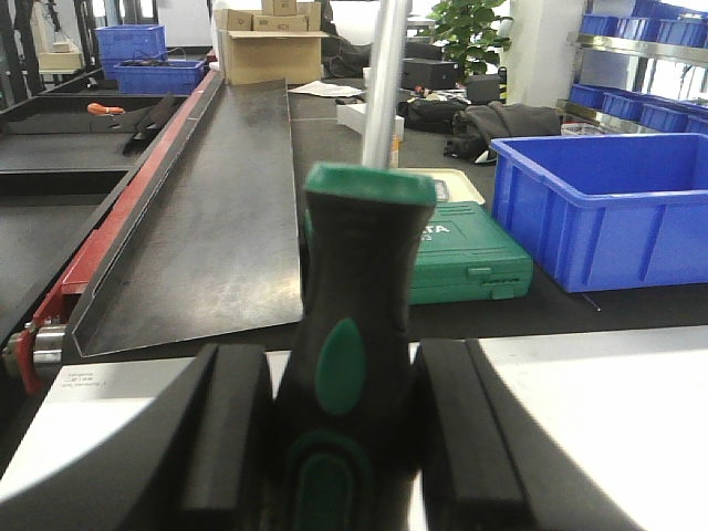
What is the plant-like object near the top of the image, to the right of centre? A leafy green plant.
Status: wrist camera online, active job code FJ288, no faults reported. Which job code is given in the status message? FJ288
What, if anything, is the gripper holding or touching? The gripper is holding a black-and-green handle with a metal shaft extending upward.
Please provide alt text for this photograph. A robotic gripper holds up a tool in a workshop, with storage containers and work surfaces in the background.
Of the two, the screwdriver @ x=365, y=254 and the point at x=592, y=190, which one is farther back? The more distant is the point at x=592, y=190.
